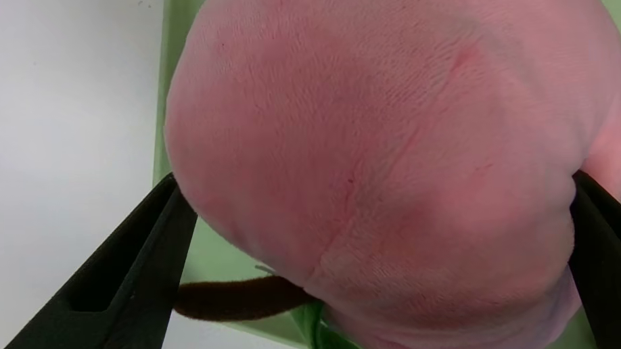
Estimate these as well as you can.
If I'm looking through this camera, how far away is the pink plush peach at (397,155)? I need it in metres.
0.061 metres
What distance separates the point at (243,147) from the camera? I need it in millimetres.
67 millimetres
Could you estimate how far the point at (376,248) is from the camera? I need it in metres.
0.064 metres
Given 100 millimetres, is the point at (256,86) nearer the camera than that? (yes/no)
Yes
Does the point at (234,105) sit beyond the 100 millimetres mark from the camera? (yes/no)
No
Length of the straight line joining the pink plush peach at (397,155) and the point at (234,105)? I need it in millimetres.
26 millimetres
